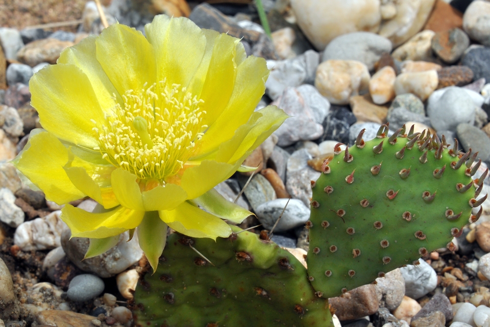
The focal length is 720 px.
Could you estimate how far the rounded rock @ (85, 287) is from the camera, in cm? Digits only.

27.2

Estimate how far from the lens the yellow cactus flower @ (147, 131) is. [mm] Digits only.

236

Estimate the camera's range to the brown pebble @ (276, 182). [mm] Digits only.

326

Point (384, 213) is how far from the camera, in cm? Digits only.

22.5

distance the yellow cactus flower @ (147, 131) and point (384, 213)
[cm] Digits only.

8.1

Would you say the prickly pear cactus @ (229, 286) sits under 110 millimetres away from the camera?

No.

